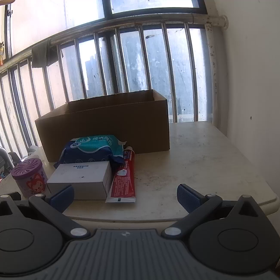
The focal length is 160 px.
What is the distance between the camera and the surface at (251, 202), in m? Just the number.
0.067

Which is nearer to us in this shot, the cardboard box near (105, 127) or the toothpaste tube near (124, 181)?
toothpaste tube

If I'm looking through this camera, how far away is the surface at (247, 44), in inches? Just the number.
19.0

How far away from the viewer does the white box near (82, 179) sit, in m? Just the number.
0.212

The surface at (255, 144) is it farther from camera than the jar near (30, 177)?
Yep.

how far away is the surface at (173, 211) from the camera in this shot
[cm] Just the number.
18.8

